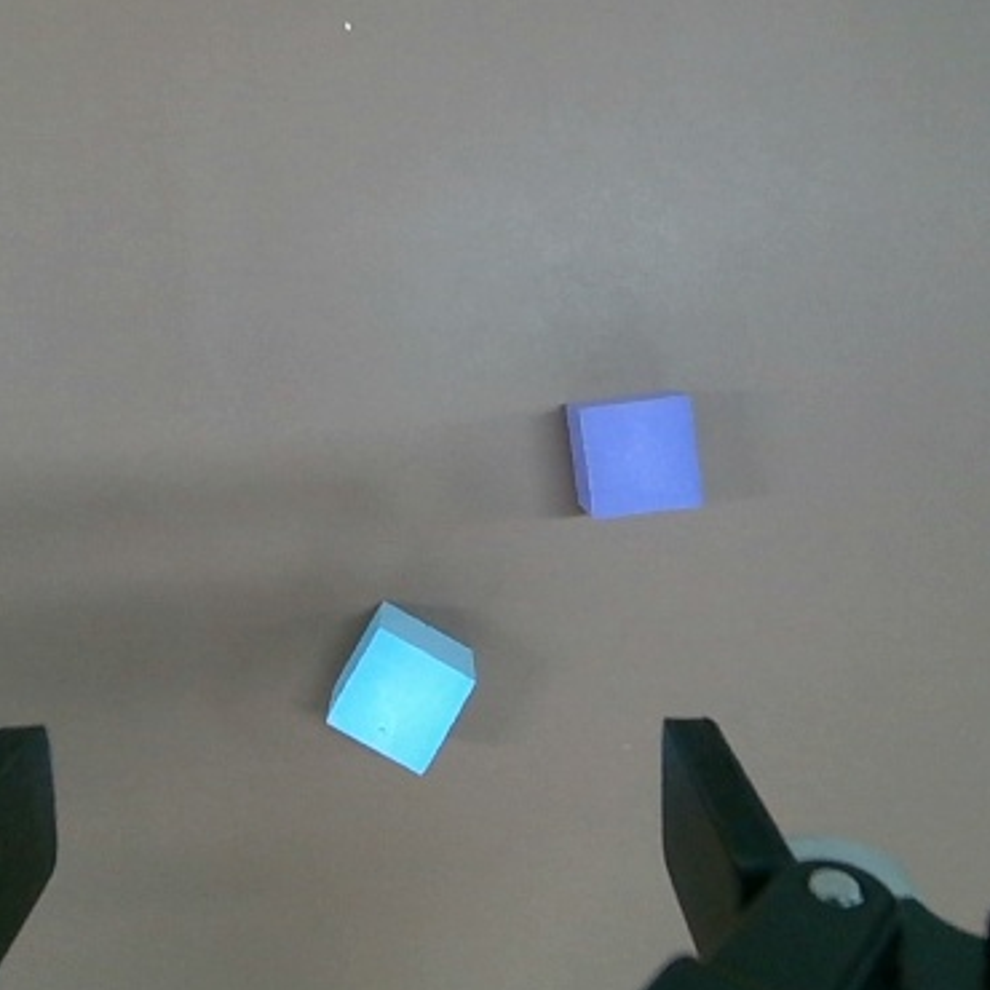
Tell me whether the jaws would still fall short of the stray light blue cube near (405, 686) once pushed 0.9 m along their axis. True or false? false
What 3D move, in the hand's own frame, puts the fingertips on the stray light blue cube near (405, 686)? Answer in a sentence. Using the gripper's own axes, the move from the fingertips to the stray light blue cube near (405, 686) is 0.003 m to the right, 0.156 m down and 0.371 m forward.
